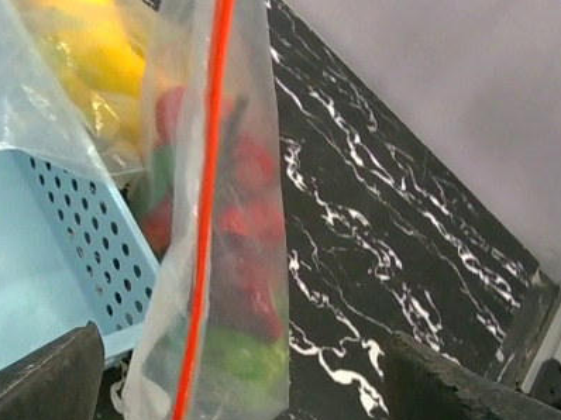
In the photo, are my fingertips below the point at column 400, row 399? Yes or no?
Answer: No
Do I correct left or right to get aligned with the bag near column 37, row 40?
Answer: left
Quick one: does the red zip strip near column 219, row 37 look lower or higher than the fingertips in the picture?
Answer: Higher
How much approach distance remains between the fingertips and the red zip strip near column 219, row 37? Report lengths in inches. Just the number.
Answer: 3.6
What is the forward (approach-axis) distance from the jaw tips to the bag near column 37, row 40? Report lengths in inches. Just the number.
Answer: 10.6
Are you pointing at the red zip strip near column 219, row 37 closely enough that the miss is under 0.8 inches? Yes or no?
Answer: No
